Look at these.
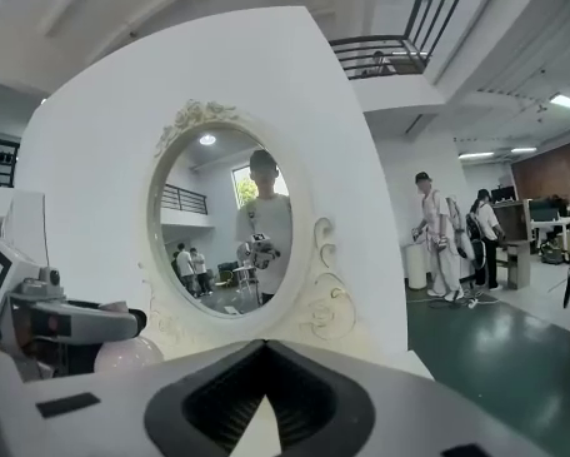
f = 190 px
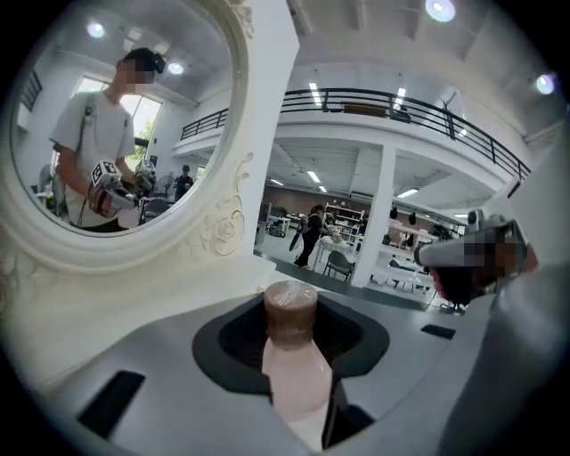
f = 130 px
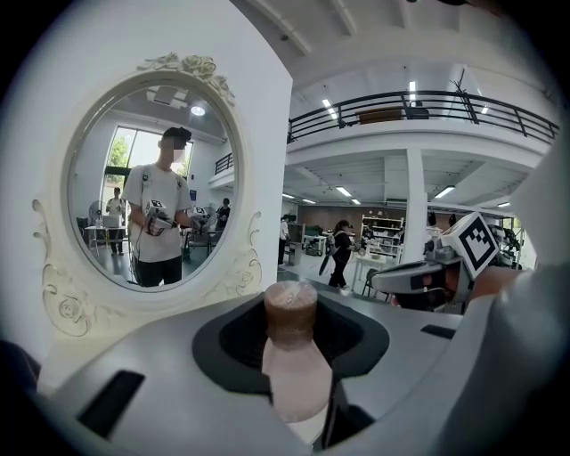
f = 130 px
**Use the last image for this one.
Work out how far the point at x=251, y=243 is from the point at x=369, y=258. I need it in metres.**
2.793 m

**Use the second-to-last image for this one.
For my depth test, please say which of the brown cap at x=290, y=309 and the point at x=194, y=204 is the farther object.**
The point at x=194, y=204

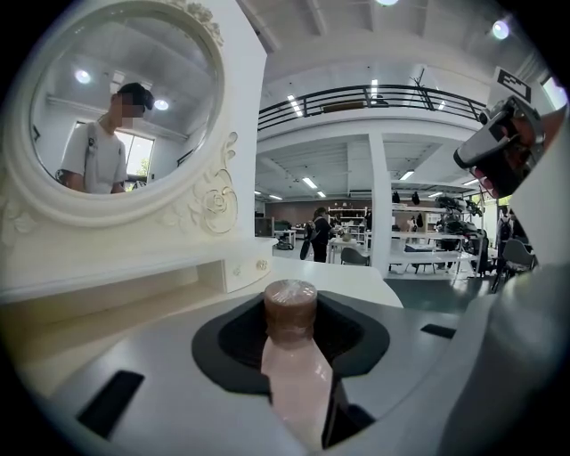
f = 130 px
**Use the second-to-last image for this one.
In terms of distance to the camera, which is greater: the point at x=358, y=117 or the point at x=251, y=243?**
The point at x=358, y=117

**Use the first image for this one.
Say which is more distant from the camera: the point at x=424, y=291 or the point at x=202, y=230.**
The point at x=424, y=291

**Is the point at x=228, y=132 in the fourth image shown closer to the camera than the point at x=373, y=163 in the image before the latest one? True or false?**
True

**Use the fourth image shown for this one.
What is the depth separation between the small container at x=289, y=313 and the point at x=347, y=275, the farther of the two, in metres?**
0.251 m

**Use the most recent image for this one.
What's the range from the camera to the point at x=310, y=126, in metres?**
2.020 m

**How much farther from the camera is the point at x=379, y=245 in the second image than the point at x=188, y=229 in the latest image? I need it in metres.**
1.520 m

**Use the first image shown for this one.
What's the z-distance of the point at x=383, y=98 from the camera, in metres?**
1.751 m

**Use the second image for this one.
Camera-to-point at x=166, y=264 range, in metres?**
0.212 m

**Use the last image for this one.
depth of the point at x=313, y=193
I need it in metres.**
4.426 m

